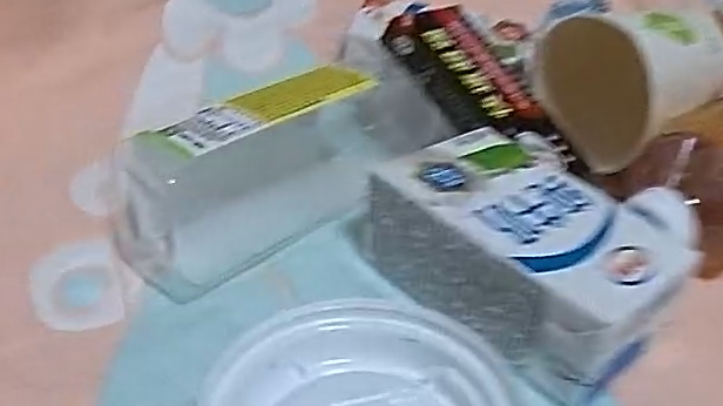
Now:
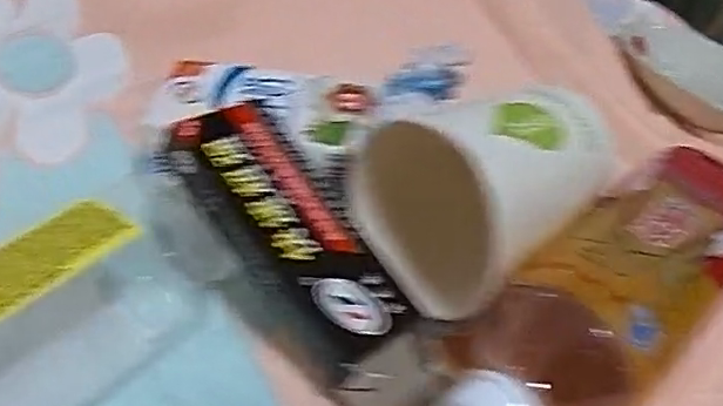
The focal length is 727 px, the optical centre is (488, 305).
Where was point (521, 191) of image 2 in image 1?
[668, 69]
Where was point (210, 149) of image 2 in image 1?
[426, 36]
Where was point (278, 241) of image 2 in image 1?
[483, 103]
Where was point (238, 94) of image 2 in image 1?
hidden
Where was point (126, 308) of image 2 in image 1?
[339, 166]
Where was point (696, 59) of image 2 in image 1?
out of view
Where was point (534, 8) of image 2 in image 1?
out of view
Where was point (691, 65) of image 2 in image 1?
out of view
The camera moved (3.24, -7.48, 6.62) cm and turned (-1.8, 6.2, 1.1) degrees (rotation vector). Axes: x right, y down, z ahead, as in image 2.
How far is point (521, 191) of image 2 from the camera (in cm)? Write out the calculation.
Same point in image 1: (668, 69)
Lens distortion: too large to triangulate
Estimated depth ≈ 22.1 cm
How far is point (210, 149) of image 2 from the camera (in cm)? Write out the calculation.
Same point in image 1: (426, 36)
Lens distortion: too large to triangulate
Estimated depth ≈ 22.9 cm
